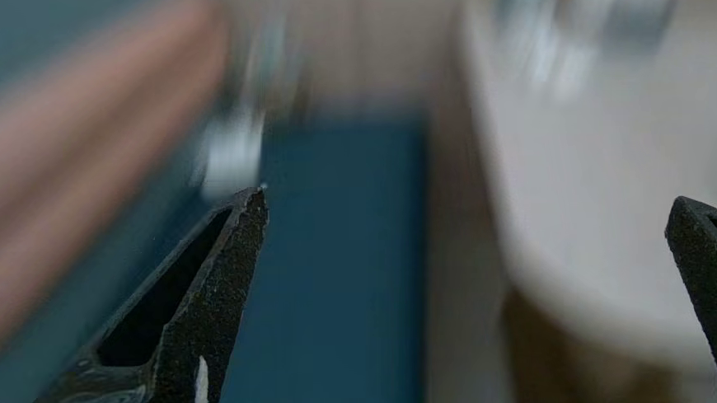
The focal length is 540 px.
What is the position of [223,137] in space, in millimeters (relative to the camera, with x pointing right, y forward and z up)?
(-319, 1347, 154)

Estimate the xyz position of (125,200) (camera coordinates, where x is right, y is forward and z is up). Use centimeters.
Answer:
(-38.0, 93.4, 0.0)

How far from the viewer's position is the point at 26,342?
73.8cm

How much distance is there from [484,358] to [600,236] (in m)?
0.792

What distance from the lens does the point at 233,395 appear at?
694mm

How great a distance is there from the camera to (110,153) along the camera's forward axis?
88.2 cm

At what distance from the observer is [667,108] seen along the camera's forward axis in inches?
27.94

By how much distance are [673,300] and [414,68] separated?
1.181m

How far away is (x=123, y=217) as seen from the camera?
3.146 feet

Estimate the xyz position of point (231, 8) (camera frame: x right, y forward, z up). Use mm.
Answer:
(-324, 1461, 500)

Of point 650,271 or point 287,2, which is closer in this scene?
point 650,271

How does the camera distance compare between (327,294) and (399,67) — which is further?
(399,67)

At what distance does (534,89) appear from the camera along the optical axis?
2.610 ft

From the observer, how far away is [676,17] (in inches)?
41.41

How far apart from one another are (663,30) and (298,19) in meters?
0.889

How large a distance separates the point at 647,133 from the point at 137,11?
0.913 meters

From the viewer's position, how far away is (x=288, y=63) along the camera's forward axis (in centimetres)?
146.7

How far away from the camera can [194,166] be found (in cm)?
121.4

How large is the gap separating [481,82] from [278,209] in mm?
462

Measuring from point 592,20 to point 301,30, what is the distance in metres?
0.739

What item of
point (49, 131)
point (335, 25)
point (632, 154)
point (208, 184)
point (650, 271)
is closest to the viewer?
point (650, 271)

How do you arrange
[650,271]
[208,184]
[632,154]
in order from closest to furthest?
1. [650,271]
2. [632,154]
3. [208,184]
